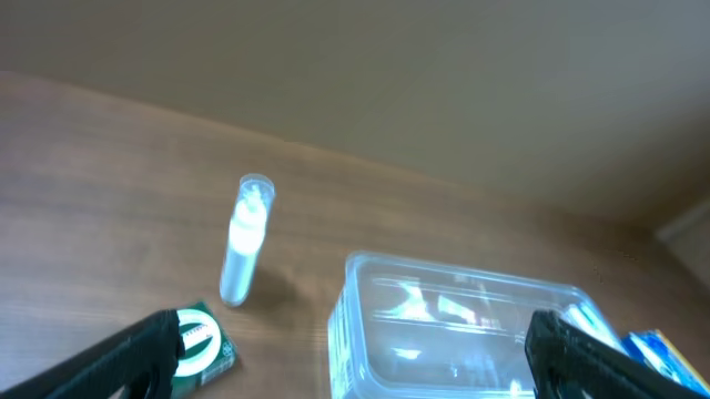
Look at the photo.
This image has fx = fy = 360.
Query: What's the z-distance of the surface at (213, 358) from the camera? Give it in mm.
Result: 300 mm.
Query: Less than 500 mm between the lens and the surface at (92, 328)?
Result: Yes.
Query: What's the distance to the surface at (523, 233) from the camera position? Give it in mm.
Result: 687 mm.
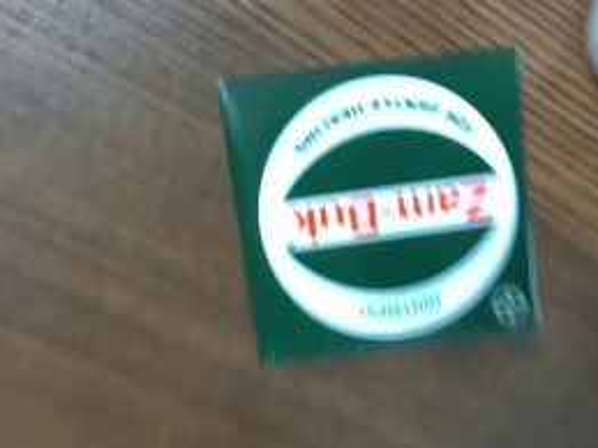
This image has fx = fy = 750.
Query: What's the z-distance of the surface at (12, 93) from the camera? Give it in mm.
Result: 180 mm.
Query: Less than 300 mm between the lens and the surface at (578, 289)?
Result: Yes.
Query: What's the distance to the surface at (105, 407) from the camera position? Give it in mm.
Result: 192 mm.
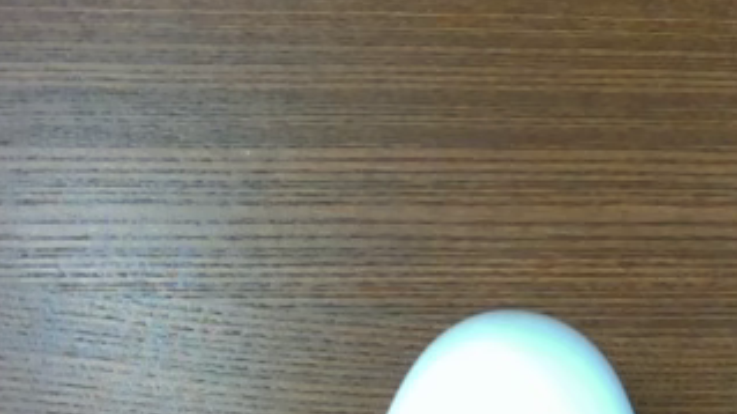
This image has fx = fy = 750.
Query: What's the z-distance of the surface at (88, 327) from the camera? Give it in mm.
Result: 183 mm.
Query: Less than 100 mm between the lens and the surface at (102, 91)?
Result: No.
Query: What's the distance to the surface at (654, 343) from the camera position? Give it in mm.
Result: 162 mm.
